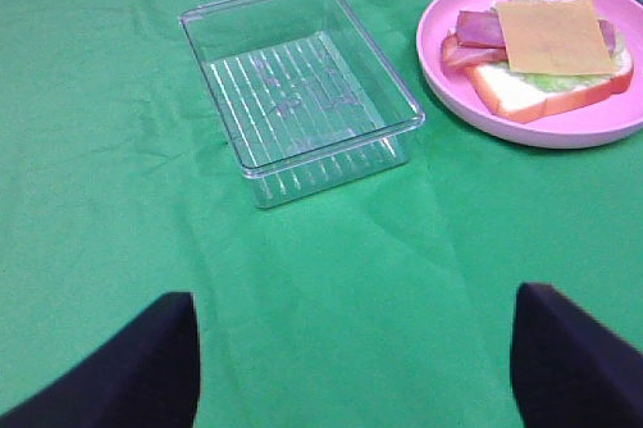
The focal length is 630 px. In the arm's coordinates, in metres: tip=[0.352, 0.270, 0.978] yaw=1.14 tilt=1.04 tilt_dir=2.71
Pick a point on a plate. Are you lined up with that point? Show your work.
Plate: at (600, 123)
Where the gripper would land, going straight down: below the image
Offset right in the image ≈ 0.200 m
Offset up in the image ≈ 0.283 m
Image right, in the arm's axes = (cos(yaw), sin(yaw)) = (cos(1.14), sin(1.14)) = (0.418, 0.909)
Image up, in the arm's axes = (-sin(yaw), cos(yaw)) = (-0.909, 0.418)
Move = offset right * image right + offset up * image up = 0.200 * (0.418, 0.909) + 0.283 * (-0.909, 0.418) = (-0.174, 0.300) m
Goal = tip + move = (0.352, 0.270) + (-0.174, 0.300) = (0.178, 0.570) m
Length of the move = sqrt((-0.174)^2 + 0.300^2) = 0.347 m
Lined up (within 0.02 m)? 0.347 >= 0.02, so no
